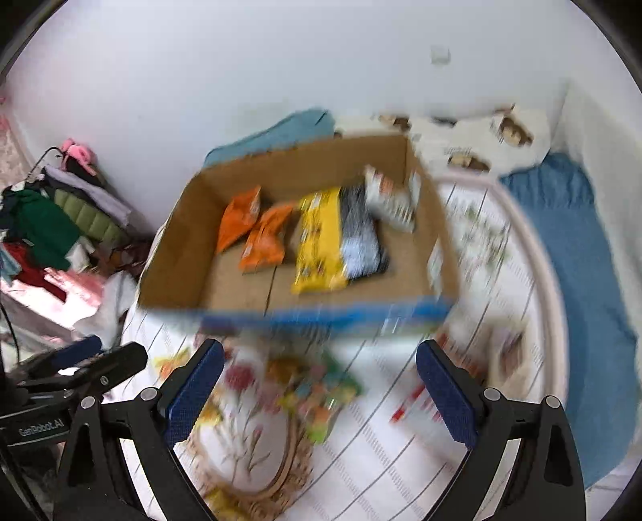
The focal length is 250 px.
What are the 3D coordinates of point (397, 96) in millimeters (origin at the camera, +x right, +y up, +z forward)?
(380, 854, 945)

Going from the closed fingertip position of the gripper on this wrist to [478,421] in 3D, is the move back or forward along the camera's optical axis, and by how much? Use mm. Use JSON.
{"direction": "back", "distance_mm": 75}

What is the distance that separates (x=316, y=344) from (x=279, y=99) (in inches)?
48.45

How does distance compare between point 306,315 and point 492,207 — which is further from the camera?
point 492,207

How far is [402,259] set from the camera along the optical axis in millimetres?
338

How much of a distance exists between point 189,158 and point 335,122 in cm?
97.4

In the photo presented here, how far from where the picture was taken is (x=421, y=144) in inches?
37.44

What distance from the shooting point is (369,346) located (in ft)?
0.99

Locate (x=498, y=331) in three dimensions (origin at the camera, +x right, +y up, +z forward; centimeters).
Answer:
(23.5, -7.9, 25.6)

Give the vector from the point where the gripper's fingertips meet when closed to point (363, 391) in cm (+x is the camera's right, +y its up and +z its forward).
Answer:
(5.3, -11.2, 14.8)

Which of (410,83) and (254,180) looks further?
(410,83)

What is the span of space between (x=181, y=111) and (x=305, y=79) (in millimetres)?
739

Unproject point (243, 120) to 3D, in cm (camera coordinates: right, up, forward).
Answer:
(-42.1, 83.9, 113.9)

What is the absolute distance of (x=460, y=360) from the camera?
259 mm

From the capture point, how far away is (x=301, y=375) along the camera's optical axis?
30.9 centimetres

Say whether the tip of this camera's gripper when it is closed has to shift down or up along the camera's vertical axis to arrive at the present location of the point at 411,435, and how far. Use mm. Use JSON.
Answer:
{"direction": "down", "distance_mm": 160}

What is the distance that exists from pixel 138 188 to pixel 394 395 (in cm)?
220.3

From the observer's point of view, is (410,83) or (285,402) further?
(410,83)

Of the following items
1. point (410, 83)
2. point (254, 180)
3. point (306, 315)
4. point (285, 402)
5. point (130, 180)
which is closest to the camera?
point (306, 315)

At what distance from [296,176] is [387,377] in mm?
342

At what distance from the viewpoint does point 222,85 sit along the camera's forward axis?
0.94 metres

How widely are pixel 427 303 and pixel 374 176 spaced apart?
0.24 metres

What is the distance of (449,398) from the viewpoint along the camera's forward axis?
73mm

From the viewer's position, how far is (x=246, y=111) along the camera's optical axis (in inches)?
43.03

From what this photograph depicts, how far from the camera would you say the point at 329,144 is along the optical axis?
1.141 feet

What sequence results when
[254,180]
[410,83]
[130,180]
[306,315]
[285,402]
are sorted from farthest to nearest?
[130,180] > [410,83] > [254,180] > [285,402] > [306,315]

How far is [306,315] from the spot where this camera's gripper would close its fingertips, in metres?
0.08
